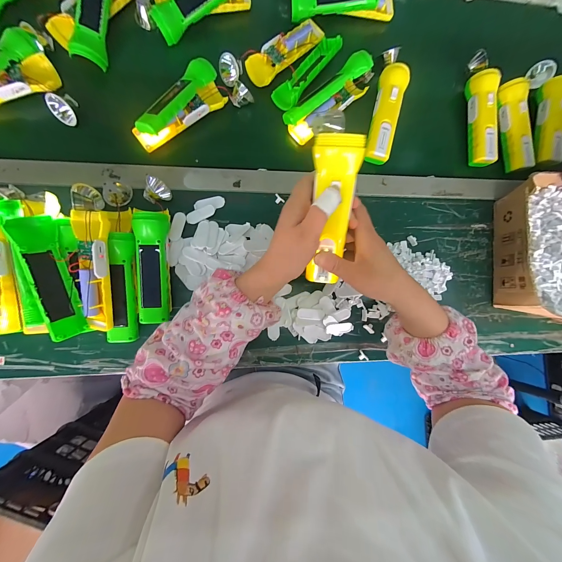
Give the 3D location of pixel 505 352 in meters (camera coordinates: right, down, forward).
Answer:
(0.430, 0.136, 0.477)

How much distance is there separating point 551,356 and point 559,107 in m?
1.40

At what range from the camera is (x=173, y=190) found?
411mm

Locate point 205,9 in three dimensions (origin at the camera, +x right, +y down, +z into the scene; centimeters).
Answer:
(-13.1, -46.7, 42.8)

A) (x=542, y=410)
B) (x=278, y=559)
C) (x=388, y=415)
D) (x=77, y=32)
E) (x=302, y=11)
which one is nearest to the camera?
(x=278, y=559)

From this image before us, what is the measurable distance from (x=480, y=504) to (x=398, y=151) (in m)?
0.90

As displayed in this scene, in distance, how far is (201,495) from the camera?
0.19 meters

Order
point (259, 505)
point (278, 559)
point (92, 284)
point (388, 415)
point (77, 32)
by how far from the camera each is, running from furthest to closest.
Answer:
point (388, 415), point (77, 32), point (92, 284), point (259, 505), point (278, 559)

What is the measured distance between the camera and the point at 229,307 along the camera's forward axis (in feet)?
0.90

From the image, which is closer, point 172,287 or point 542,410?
point 172,287

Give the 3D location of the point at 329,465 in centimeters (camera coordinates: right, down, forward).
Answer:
(4.4, 16.7, 22.7)

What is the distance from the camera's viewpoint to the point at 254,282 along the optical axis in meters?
0.29

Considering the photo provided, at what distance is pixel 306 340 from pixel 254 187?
278mm

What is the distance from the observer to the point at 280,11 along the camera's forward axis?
51.0 cm

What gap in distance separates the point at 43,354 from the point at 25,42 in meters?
0.48

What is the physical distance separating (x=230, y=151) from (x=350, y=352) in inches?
18.21

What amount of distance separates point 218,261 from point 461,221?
46.5cm

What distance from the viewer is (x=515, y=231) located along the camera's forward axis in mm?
431

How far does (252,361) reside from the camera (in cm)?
41.8

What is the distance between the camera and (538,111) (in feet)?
1.67

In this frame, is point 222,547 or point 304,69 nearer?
point 222,547

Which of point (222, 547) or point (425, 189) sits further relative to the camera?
point (425, 189)

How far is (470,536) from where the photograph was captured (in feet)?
0.55
